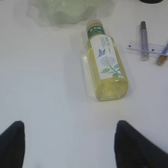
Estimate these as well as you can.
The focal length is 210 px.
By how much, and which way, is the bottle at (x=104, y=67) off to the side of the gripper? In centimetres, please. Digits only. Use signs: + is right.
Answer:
6.8
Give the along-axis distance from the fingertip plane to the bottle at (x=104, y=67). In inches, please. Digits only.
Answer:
10.6
